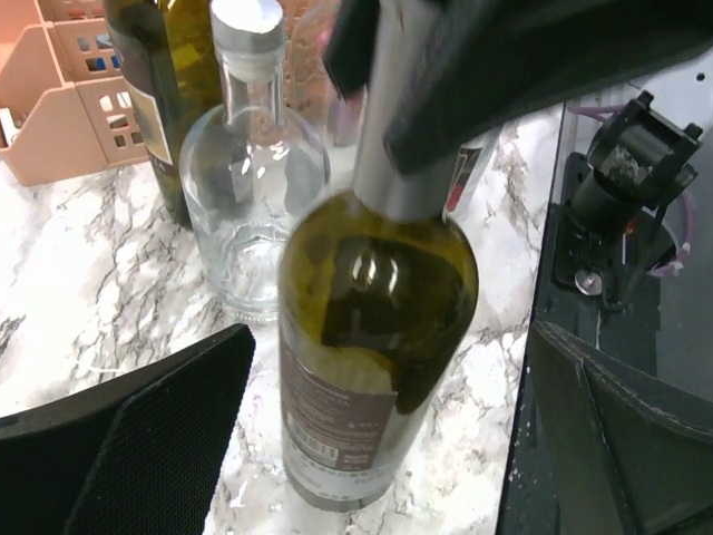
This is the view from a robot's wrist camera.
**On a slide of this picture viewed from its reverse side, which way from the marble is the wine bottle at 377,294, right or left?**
left

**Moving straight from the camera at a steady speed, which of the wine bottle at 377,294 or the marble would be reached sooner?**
the wine bottle

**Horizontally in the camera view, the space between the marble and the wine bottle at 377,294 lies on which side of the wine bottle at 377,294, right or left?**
left

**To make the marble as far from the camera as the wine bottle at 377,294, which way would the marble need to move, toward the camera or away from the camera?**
toward the camera

